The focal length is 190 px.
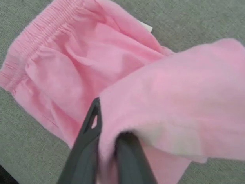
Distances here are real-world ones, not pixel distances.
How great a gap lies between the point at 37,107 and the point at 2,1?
123mm

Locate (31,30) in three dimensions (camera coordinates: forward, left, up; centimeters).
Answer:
(14.2, 7.1, 4.7)

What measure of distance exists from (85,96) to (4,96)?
10.5cm

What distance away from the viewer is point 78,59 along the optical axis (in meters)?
0.151

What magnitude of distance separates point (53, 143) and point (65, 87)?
0.257ft

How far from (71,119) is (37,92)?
3.9cm

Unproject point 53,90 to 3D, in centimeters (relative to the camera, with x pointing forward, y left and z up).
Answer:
(15.0, 5.5, 0.1)

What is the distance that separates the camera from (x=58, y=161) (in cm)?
20.1

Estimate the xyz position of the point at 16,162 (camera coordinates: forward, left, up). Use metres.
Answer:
(0.203, 0.114, -0.076)

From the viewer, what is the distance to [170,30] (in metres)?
0.194

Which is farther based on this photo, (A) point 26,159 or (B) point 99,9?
(A) point 26,159

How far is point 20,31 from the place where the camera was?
0.620 ft

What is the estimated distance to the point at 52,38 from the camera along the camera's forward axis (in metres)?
0.145

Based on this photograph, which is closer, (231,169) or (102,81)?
(102,81)

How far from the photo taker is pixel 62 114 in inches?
6.33

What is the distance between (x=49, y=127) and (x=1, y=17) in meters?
0.127

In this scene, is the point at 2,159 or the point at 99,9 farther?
the point at 2,159

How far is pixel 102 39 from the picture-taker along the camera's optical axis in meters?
0.157

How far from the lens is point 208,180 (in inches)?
7.93

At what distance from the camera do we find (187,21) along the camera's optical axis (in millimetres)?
196
